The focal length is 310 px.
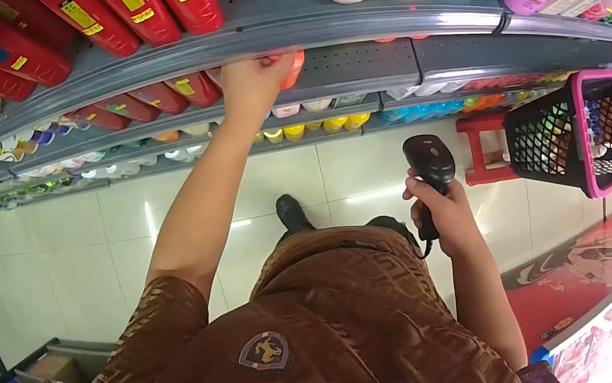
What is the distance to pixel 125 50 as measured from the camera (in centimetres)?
29.0

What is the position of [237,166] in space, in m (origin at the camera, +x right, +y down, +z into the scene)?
(-0.089, -0.031, 0.400)

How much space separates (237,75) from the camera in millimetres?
392

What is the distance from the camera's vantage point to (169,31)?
27.7 centimetres

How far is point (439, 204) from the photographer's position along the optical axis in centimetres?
38.6

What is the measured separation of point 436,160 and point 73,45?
51.8 cm

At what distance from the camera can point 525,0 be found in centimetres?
28.9

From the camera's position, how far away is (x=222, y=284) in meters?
1.485

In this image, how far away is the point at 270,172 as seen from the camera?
138.4 centimetres

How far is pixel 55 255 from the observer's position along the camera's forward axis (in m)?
1.388

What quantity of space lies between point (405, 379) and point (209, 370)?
159 millimetres

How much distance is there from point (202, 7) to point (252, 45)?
111 millimetres

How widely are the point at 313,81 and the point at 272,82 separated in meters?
0.285

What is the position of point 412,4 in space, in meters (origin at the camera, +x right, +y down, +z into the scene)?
(0.132, -0.228, 0.317)

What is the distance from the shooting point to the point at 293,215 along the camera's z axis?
4.599 feet

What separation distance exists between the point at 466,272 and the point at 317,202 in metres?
1.069

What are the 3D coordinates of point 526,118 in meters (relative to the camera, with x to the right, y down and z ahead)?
(0.787, -0.245, 0.883)
